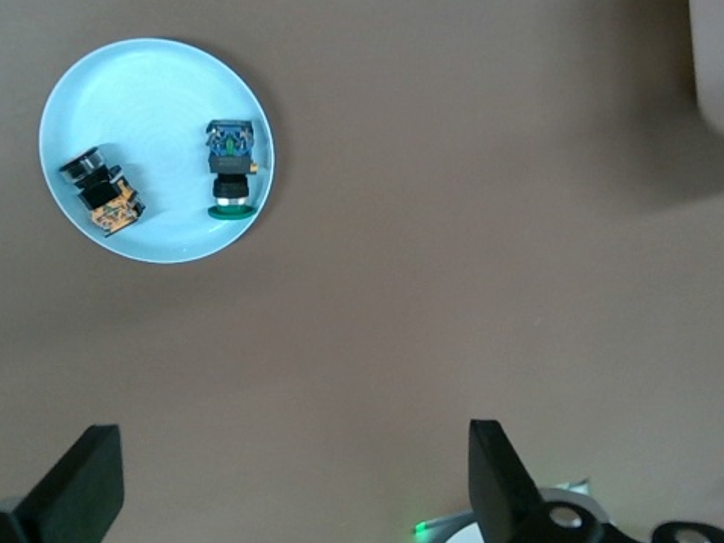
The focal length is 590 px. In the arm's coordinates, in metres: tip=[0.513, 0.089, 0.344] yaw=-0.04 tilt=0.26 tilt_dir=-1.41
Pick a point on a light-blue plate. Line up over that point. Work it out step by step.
Light-blue plate: pixel (140, 99)
Spot straight below the gripper: (300, 146)
Error right in the image ~ -0.127 m
Error up in the image ~ 0.043 m
Image right, in the arm's axes = (cos(yaw), sin(yaw)) = (cos(-0.04), sin(-0.04)) = (0.999, -0.040)
Image up, in the arm's axes = (-sin(yaw), cos(yaw)) = (0.040, 0.999)
Move = error right * image right + error up * image up = -0.127 * (0.999, -0.040) + 0.043 * (0.040, 0.999) = (-0.125, 0.048) m
Target = tip + move = (0.513, 0.089) + (-0.125, 0.048) = (0.388, 0.137) m
Distance to move = sqrt((-0.125)**2 + 0.048**2) = 0.134 m
Already lined up (within 0.02 m)? 0.134 >= 0.02, so no
